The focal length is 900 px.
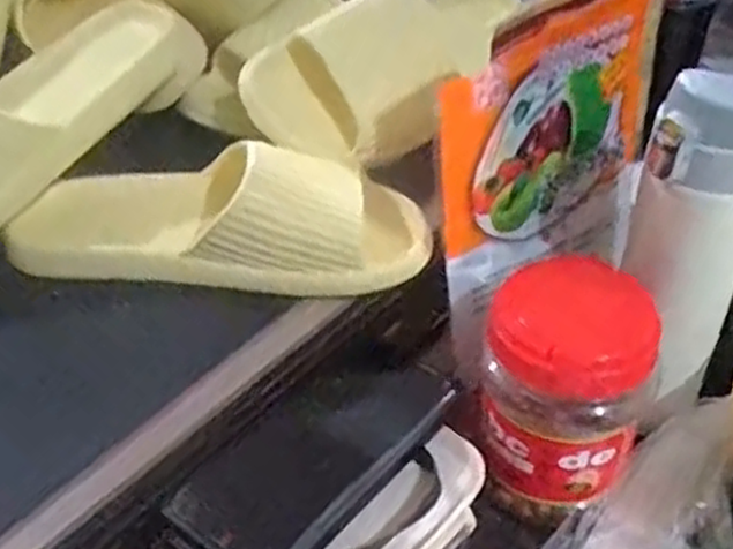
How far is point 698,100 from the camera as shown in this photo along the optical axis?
0.437 m

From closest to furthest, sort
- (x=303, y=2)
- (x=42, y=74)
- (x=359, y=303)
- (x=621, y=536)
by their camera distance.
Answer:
(x=621, y=536) < (x=359, y=303) < (x=42, y=74) < (x=303, y=2)

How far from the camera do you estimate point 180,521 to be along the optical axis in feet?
1.404

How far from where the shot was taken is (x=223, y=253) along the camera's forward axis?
19.53 inches

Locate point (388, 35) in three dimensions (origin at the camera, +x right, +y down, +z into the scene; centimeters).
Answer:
(1.4, -15.7, 58.8)

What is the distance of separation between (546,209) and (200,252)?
20.7 centimetres

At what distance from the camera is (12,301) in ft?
1.779

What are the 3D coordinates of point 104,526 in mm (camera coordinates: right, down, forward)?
(-123, 118, 425)

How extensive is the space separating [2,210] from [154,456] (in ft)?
0.593

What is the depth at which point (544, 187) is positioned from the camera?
1.737 feet

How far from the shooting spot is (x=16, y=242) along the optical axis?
52.2 cm

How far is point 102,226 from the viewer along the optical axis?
1.787ft

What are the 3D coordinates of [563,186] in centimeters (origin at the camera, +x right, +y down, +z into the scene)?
(12.0, -5.4, 54.4)

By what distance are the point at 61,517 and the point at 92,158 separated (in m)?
0.237

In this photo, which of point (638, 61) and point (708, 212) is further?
point (638, 61)

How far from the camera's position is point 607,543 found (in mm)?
466

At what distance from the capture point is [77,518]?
1.359ft

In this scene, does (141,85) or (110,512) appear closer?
(110,512)

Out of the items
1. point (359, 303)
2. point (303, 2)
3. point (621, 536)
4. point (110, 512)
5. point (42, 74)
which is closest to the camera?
point (110, 512)

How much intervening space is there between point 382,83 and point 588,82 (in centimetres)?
14.4

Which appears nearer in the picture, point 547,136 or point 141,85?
point 547,136

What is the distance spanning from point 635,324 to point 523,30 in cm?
16.5

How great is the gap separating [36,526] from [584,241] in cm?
35.8
